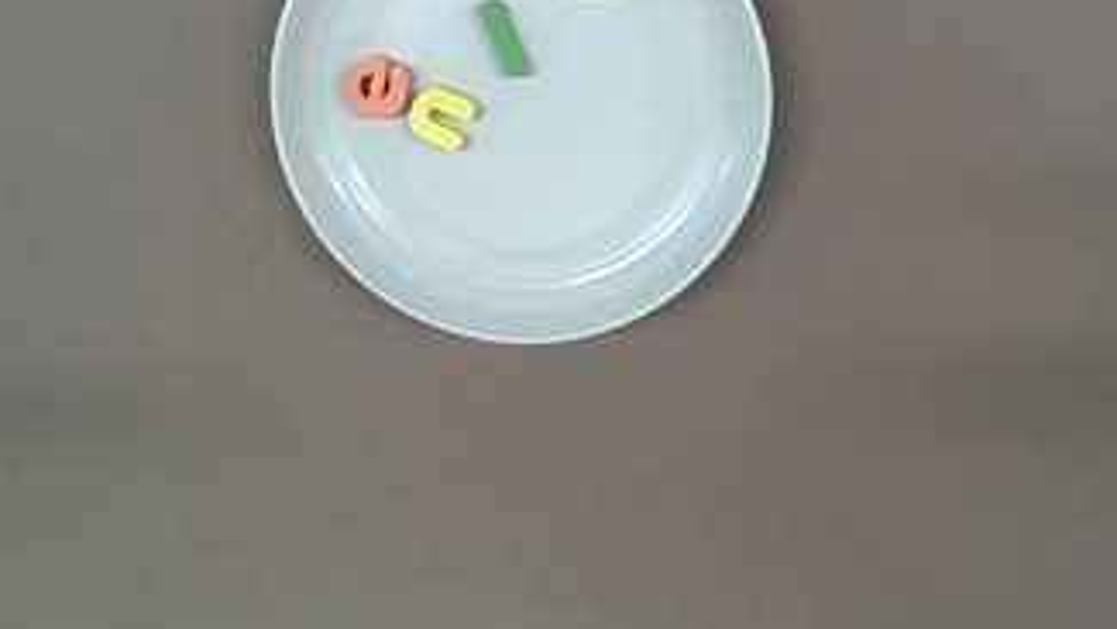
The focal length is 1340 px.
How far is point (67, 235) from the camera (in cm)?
56.9
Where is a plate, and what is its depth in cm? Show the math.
Position in the image: (544, 218)
Opposite edges: (273, 96), (771, 96)
Size in the image = 771 - 273 = 498 px
Physical size ~ 19.7 cm
Distance = focal length * physical size / size in the image = 1340 * 19.7 / 498 = 53.0 cm
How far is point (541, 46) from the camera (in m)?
0.540
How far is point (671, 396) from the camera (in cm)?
58.2
